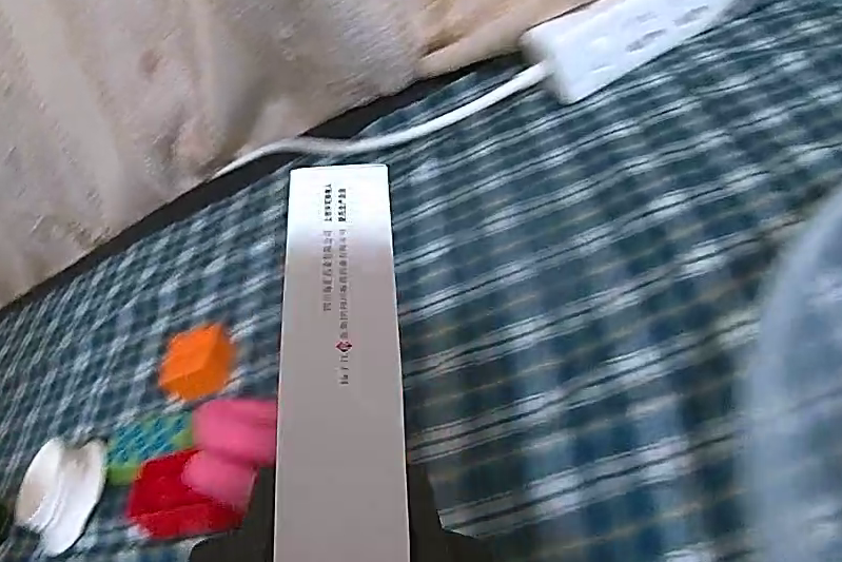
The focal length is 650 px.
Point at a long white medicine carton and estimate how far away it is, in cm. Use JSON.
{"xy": [339, 395], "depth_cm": 11.8}
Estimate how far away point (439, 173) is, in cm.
37.3
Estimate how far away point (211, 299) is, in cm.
40.4
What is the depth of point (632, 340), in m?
0.22
